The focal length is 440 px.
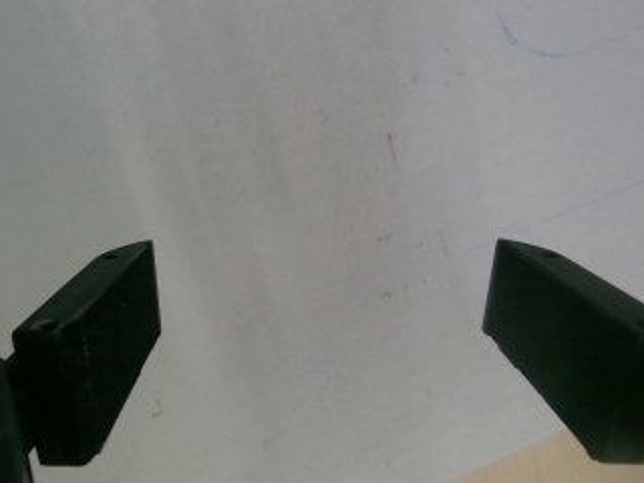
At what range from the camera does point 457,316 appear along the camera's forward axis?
0.224m

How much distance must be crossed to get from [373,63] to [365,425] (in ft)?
0.563

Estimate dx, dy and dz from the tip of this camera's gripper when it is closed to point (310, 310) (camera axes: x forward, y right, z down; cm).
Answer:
(8.9, -0.4, 2.3)

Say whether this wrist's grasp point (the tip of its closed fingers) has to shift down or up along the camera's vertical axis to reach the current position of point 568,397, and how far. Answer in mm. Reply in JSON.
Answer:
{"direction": "down", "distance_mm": 19}

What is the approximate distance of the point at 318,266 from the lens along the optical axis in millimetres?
199

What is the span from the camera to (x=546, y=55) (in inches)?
8.23

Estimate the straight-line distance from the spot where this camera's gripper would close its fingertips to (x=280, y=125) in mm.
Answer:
91

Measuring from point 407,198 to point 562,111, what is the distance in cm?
8.7

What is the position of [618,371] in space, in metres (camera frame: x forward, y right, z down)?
(0.072, 0.046, 0.020)

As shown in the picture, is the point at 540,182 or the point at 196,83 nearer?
the point at 196,83

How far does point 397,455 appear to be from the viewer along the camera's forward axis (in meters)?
0.231

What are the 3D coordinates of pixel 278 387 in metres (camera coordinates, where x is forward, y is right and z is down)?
(0.205, -0.021, 0.069)

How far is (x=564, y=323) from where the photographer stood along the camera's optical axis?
0.083 metres

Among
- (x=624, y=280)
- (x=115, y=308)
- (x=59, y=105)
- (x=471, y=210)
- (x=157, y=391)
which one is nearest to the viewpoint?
(x=115, y=308)

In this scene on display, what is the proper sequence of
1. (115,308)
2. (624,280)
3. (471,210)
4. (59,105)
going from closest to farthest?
(115,308) → (59,105) → (471,210) → (624,280)

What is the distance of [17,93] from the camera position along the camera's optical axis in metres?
0.153

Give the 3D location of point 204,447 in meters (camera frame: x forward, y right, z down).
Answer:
(0.201, -0.056, 0.097)

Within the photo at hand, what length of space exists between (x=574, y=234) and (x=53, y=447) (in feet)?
0.793

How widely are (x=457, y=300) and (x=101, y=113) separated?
0.181 meters

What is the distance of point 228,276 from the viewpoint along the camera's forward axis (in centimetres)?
18.8

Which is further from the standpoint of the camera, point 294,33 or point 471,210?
point 471,210

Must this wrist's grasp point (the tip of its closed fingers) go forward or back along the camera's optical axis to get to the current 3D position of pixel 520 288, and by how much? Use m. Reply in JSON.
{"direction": "back", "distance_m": 0.017}

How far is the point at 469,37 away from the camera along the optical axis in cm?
19.7

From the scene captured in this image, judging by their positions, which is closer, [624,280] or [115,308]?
[115,308]

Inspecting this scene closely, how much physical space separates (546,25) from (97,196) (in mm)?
210

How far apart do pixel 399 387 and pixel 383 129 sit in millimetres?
126

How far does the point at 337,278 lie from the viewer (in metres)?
0.202
